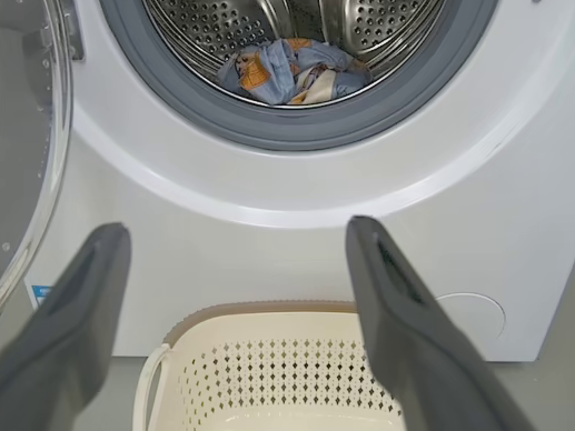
Which is nearest the camera out of the spot at <385, 333> and the spot at <211, 207>? -> the spot at <385, 333>
What's the z-distance of the spot at <462, 77> from the camera? In cm, please. -> 46.5 cm
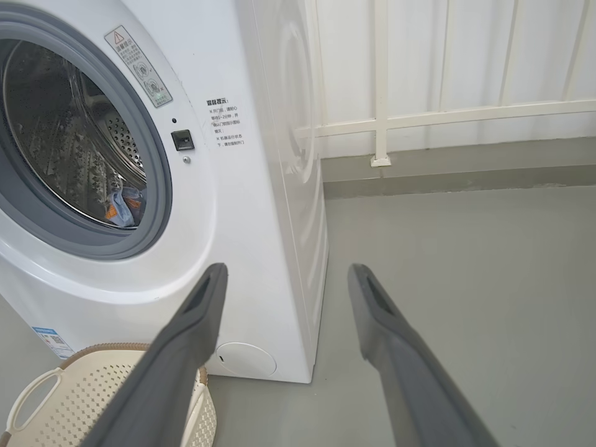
Which is nearest the camera out of the spot at <230, 206> and the spot at <9, 139>? -> the spot at <230, 206>
What's the z-distance of the spot at <125, 242> from the camera? In cm, please. -> 42.3 cm
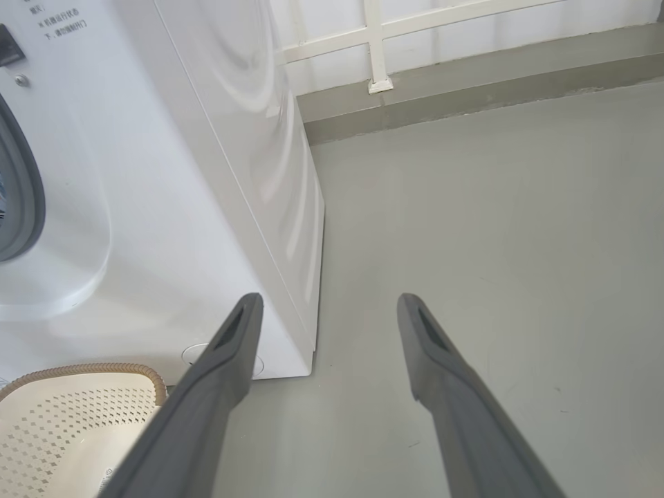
Which is nearest the camera out of the spot at <449, 382> and the spot at <102, 333>? -> the spot at <449, 382>
What's the z-distance of the spot at <278, 71> from the camera? In cm, please. -> 49.3 cm
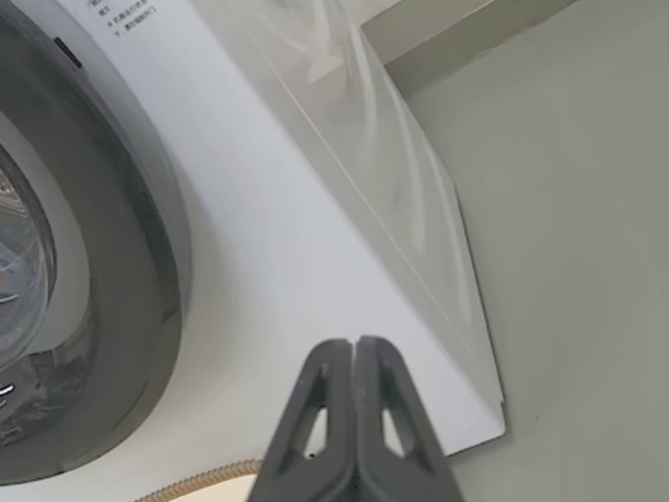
Which is nearest the camera out of the spot at <487, 381> and the spot at <155, 41>? -> the spot at <155, 41>
What's the z-distance of the spot at <83, 331> from the camera? In cm, please. -> 48.4 cm
